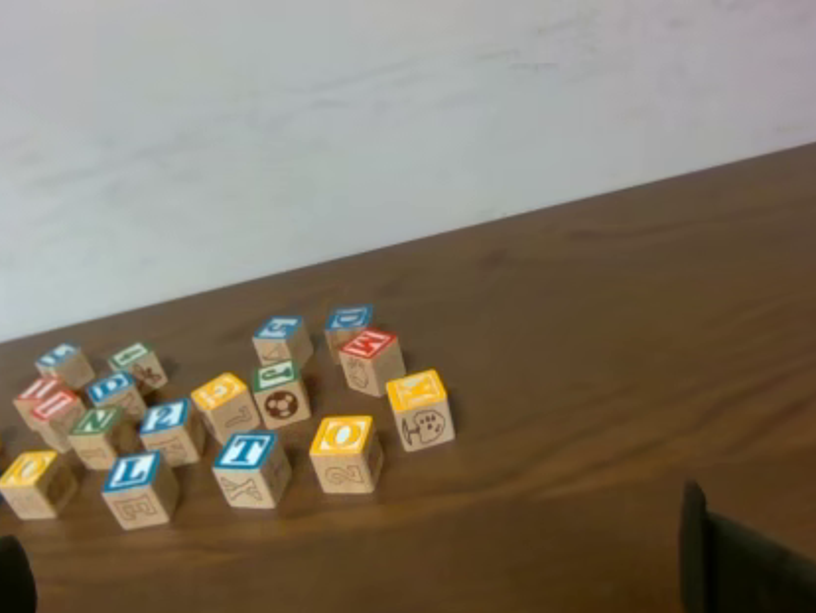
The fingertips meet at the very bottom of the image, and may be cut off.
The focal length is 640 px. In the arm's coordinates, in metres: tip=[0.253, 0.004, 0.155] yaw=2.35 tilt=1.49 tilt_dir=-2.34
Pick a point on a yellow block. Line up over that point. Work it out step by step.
Yellow block: pixel (341, 436)
Where the gripper would land: below the image
Error right in the image ≈ -0.035 m
Error up in the image ≈ 0.211 m
Image right, in the arm's axes = (cos(yaw), sin(yaw)) = (cos(2.35), sin(2.35)) = (-0.703, 0.711)
Image up, in the arm's axes = (-sin(yaw), cos(yaw)) = (-0.711, -0.703)
Move = error right × image right + error up × image up = -0.035 × (-0.703, 0.711) + 0.211 × (-0.711, -0.703) = (-0.125, -0.173) m
Target = tip + move = (0.253, 0.004) + (-0.125, -0.173) = (0.128, -0.169) m
Distance to move = √((-0.125)² + (-0.173)²) = 0.213 m
Already lined up (within 0.02 m)? 0.213 ≥ 0.02, so no
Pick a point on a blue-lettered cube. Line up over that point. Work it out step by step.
Blue-lettered cube: pixel (251, 466)
Where the gripper would land: below the image
Error right in the image ≈ -0.085 m
Error up in the image ≈ 0.201 m
Image right, in the arm's axes = (cos(yaw), sin(yaw)) = (cos(2.35), sin(2.35)) = (-0.703, 0.711)
Image up, in the arm's axes = (-sin(yaw), cos(yaw)) = (-0.711, -0.703)
Move = error right × image right + error up × image up = -0.085 × (-0.703, 0.711) + 0.201 × (-0.711, -0.703) = (-0.083, -0.202) m
Target = tip + move = (0.253, 0.004) + (-0.083, -0.202) = (0.170, -0.198) m
Distance to move = √((-0.083)² + (-0.202)²) = 0.218 m
Already lined up (within 0.02 m)? 0.218 ≥ 0.02, so no
